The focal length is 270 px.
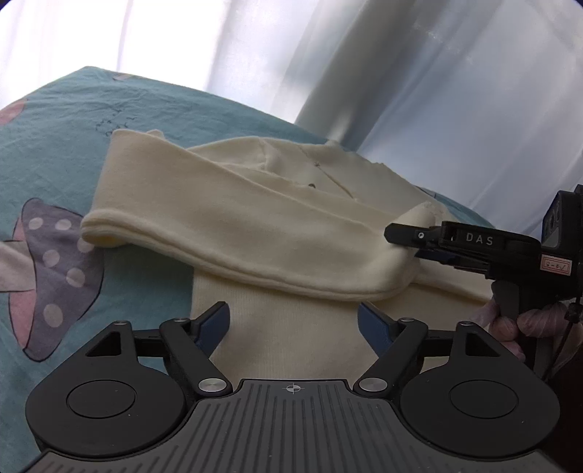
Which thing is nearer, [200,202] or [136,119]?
[200,202]

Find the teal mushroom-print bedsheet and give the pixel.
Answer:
[47, 153]

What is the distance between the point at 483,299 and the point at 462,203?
0.391m

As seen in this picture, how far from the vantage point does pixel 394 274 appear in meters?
0.217

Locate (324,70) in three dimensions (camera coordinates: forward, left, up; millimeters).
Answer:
(393, -53, 286)

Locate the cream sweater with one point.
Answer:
(276, 203)

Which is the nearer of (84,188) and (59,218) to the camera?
(59,218)

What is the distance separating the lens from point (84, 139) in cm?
23.8

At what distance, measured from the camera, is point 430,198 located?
17.06 inches

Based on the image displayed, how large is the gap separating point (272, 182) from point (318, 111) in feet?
0.866

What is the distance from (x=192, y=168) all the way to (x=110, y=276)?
0.328ft

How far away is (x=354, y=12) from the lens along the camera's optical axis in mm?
313

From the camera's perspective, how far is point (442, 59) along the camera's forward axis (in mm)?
361

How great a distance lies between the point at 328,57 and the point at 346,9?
0.318 ft

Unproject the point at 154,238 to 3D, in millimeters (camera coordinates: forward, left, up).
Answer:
(158, 88, 1)

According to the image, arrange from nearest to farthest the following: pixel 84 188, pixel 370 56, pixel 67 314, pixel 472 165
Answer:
pixel 67 314 → pixel 84 188 → pixel 370 56 → pixel 472 165

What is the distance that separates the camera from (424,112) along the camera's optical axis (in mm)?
449

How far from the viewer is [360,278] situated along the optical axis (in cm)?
21.3

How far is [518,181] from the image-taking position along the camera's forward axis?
1.640 ft
